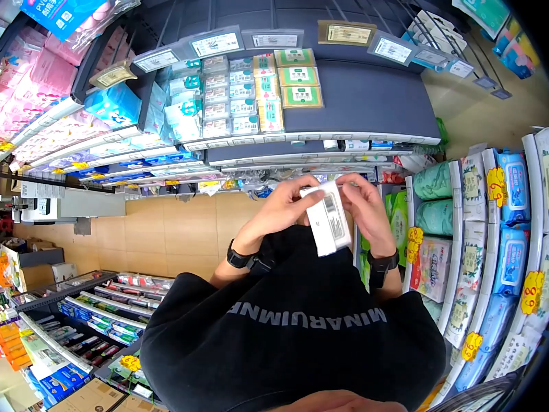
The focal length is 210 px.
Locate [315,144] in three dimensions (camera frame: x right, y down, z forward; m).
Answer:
(0.158, -0.231, 0.775)

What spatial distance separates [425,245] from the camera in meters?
0.747

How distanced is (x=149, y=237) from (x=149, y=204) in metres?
0.295

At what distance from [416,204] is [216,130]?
0.888 meters

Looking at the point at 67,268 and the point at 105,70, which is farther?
the point at 67,268

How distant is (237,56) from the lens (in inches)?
22.62

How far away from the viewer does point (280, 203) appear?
339 mm

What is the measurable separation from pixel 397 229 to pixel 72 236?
310.4 cm

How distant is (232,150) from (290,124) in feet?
0.990

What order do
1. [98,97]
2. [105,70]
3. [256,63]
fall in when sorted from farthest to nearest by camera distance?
[256,63], [98,97], [105,70]

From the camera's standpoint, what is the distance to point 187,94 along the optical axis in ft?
1.726

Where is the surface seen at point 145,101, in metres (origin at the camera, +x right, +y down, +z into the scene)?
(-0.311, -0.262, 0.408)

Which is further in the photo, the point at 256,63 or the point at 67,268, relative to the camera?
the point at 67,268

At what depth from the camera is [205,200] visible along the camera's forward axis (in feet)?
5.521

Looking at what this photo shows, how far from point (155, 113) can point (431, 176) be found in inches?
38.93

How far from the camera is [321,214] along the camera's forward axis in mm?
360

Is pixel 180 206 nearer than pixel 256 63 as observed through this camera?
No

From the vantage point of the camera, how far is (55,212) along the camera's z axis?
0.847 metres

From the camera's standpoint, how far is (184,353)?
0.632 ft

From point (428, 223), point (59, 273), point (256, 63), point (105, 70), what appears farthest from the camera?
point (59, 273)

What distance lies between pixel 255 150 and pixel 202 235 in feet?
3.755

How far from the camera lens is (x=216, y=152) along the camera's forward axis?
80.3 cm

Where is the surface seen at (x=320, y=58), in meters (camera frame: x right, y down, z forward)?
(0.162, -0.462, 0.545)
